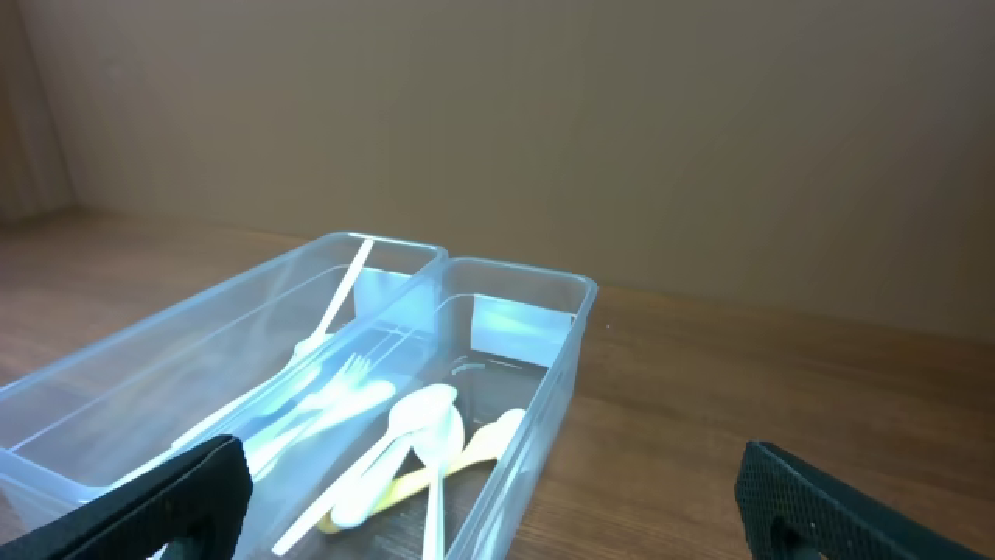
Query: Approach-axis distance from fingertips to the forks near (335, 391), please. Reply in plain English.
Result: Roughly 0.262 metres.
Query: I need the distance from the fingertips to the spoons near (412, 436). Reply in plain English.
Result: Roughly 0.272 metres.
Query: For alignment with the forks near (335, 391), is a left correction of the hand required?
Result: Yep
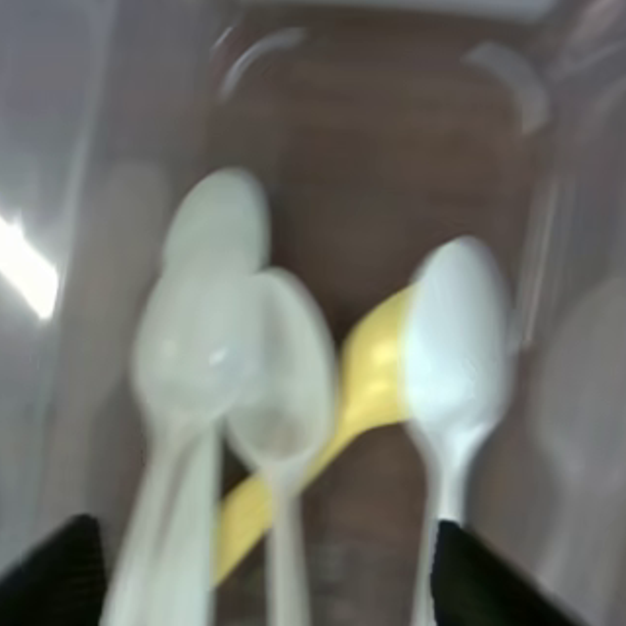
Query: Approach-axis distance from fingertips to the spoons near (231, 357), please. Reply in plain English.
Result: Roughly 0.096 metres.
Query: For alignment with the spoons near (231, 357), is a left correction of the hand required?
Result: Yep
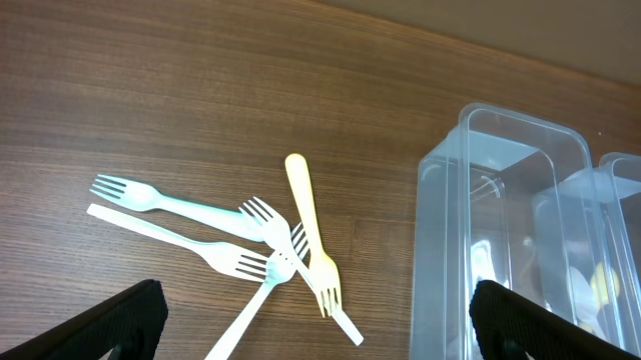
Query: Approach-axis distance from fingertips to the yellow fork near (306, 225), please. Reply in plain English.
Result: Roughly 0.195 metres.
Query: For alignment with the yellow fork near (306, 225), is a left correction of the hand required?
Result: Yep
